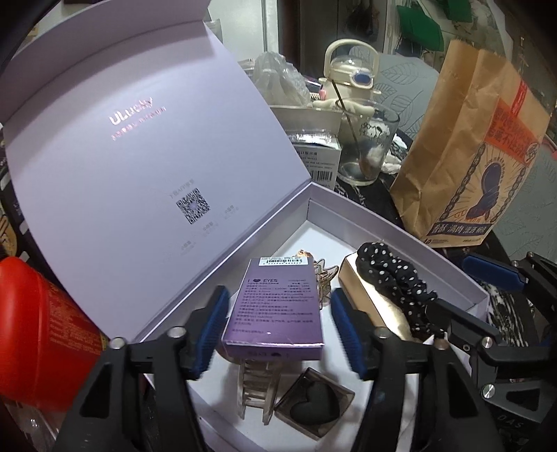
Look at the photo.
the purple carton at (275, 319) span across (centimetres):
4.8
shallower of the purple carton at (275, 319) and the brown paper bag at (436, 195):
purple carton
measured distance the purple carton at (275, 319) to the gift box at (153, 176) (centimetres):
11.8
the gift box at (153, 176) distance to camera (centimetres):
12.3
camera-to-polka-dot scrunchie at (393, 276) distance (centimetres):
14.2
